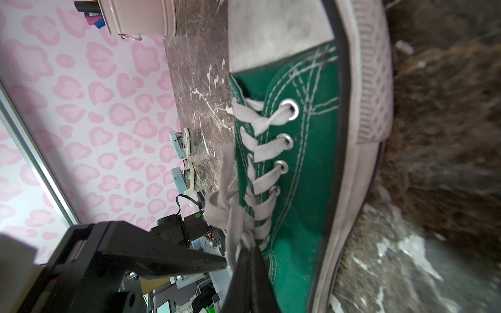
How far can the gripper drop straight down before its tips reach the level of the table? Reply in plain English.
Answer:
The fingertips are 6 centimetres off the table.
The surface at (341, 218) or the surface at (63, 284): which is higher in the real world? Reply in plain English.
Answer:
Of the surface at (341, 218) and the surface at (63, 284), the surface at (63, 284) is higher.
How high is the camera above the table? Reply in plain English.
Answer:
The camera is 9 centimetres above the table.
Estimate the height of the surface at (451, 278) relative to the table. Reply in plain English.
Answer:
Measured up from the table, the surface at (451, 278) is at 0 centimetres.
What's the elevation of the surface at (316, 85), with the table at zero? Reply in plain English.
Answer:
The surface at (316, 85) is 3 centimetres above the table.
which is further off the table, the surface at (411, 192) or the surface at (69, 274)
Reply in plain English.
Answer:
The one that's higher is the surface at (69, 274).
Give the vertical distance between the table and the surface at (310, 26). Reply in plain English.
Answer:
Relative to the table, the height of the surface at (310, 26) is 3 centimetres.
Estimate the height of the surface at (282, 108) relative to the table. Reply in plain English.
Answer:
Measured up from the table, the surface at (282, 108) is at 4 centimetres.
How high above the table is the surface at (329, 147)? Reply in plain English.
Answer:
Measured up from the table, the surface at (329, 147) is at 3 centimetres.
